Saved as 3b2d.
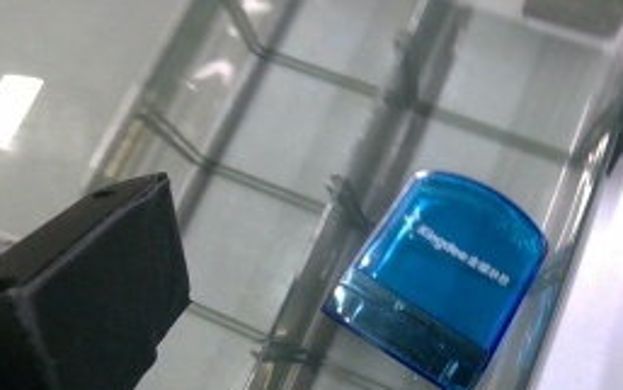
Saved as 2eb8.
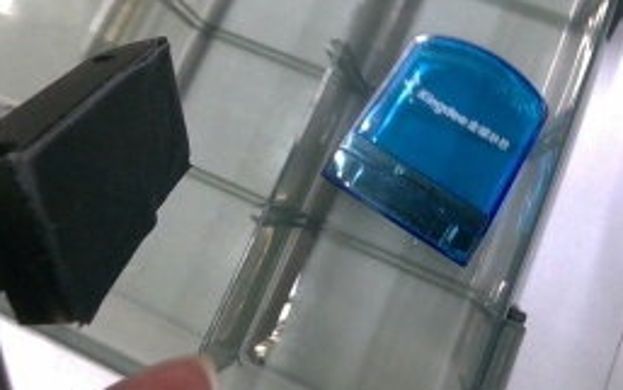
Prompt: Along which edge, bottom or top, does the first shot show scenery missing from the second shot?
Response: Top.

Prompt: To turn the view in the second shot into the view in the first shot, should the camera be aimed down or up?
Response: Up.

